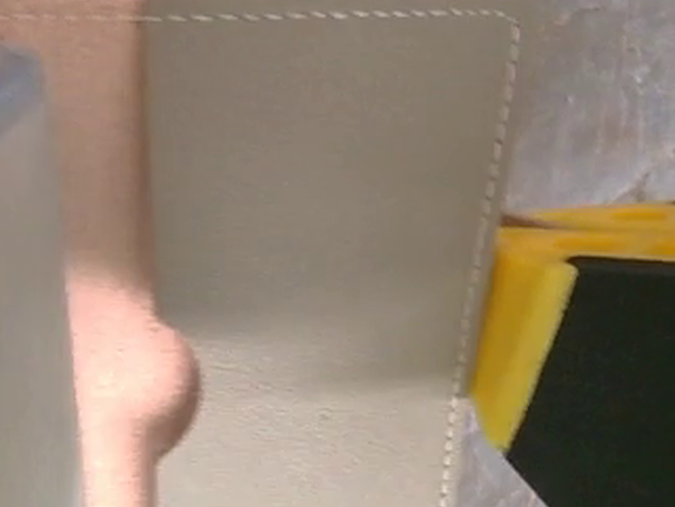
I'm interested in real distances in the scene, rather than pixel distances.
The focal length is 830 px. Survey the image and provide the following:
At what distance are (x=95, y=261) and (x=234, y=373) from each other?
2.8cm

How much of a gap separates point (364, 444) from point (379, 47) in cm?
6.5

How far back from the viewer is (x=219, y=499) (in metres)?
0.128

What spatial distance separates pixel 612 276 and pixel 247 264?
0.165ft

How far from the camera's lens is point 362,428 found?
13.8 cm

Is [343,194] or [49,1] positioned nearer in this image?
[49,1]

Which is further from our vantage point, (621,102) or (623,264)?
(621,102)

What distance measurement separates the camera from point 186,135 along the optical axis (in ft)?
0.353

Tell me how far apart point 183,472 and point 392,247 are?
47 millimetres

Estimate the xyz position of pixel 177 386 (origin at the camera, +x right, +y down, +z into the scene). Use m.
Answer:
(-0.023, 0.019, 0.119)

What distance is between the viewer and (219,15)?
0.105 metres

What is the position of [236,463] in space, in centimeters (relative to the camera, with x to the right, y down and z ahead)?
(-1.6, 3.3, 12.8)

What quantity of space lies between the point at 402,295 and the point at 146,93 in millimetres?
53

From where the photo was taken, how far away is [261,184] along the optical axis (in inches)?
4.50

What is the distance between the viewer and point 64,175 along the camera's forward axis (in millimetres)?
99

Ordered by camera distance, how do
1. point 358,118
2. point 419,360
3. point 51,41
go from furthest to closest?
point 419,360 > point 358,118 > point 51,41

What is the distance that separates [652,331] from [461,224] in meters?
0.032

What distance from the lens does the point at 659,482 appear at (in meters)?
0.122

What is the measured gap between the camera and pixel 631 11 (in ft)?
0.699

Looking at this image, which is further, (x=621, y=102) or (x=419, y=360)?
(x=621, y=102)

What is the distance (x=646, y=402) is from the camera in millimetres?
120

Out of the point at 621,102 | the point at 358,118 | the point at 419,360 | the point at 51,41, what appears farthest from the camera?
the point at 621,102

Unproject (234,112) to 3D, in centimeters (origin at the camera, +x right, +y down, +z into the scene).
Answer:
(-1.4, -1.9, 10.9)
